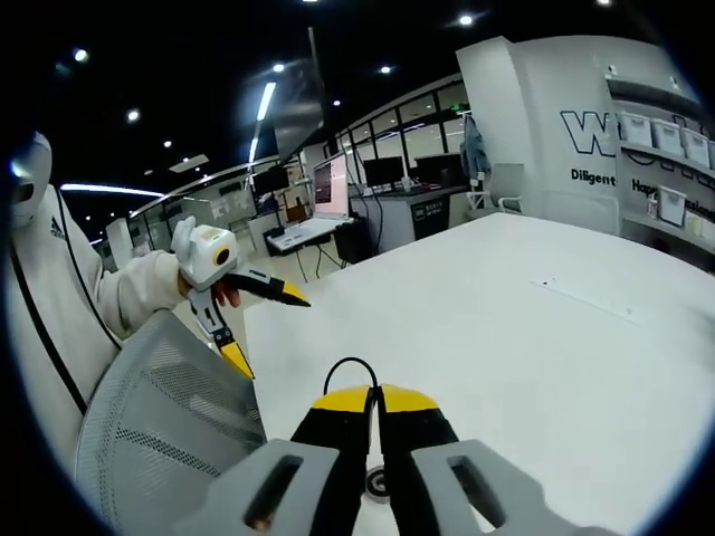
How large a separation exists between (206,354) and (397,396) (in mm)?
337

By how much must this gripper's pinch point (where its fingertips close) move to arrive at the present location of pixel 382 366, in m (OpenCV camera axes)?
(0.016, 0.074, 0.203)

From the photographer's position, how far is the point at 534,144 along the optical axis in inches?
64.08

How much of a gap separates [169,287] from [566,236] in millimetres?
1067

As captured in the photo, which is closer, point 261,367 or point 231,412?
point 231,412

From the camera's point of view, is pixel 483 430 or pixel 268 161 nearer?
pixel 483 430

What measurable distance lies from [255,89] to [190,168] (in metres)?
2.780

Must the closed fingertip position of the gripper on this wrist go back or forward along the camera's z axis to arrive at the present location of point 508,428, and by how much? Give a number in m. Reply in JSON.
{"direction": "forward", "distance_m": 0.062}

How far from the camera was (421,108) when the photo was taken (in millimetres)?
3261

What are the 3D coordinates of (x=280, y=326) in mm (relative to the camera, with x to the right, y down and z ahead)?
(-189, 113, 476)

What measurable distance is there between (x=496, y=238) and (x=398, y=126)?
4.127 meters

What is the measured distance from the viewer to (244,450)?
21.2cm

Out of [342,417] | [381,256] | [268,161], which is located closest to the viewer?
[342,417]

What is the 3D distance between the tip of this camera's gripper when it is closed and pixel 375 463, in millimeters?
153

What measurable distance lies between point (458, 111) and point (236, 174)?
4.922 meters

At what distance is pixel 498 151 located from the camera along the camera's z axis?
1941 millimetres

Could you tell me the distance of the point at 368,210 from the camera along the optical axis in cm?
262.6

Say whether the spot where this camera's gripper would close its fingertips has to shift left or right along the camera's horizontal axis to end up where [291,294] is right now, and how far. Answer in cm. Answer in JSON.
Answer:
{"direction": "left", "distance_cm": 11.5}

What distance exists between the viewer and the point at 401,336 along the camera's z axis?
385 mm

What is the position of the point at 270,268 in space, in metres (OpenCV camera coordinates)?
(-1.449, -0.085, 3.299)

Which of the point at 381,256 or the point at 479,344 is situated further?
the point at 381,256

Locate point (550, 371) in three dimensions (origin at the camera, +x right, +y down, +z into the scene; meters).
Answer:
(0.248, 0.133, 0.232)

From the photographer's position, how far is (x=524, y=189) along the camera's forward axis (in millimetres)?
1842

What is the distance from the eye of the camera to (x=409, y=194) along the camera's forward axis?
2152mm

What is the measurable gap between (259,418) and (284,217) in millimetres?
4237

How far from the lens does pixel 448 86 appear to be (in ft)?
8.576

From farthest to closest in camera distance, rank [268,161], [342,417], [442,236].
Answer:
[268,161] → [442,236] → [342,417]
